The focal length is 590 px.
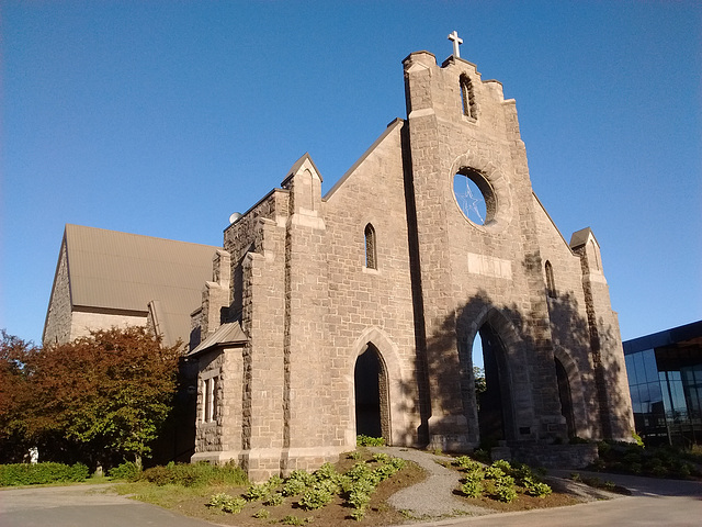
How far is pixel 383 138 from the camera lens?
2131 cm

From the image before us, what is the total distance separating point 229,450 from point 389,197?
10.00 m

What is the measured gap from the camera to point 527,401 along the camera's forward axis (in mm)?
20312

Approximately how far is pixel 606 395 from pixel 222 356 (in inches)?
627

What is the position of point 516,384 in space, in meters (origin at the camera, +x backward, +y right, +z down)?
(-20.53, 5.79, 4.25)

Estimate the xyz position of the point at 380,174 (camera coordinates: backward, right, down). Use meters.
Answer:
(-20.81, 1.03, -3.18)

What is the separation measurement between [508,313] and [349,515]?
38.0 ft

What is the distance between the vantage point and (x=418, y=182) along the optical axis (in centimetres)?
2056

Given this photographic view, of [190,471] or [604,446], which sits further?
[604,446]

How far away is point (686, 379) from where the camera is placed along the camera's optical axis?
3728 cm

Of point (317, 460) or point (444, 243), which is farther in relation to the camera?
point (444, 243)

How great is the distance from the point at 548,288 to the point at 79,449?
65.4ft

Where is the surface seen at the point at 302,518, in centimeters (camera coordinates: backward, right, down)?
(-1131, -94, 493)

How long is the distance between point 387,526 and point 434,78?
1659cm

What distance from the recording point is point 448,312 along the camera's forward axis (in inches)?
744

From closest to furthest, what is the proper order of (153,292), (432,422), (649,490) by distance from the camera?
(649,490)
(432,422)
(153,292)

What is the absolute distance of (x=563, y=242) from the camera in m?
25.4

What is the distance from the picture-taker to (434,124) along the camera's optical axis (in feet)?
68.9

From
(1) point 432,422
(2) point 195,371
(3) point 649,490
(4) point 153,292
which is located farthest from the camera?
(4) point 153,292

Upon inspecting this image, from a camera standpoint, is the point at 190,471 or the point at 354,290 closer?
the point at 190,471

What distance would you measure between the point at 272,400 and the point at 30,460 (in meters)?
14.5

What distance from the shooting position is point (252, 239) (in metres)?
19.6

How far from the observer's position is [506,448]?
55.1 feet
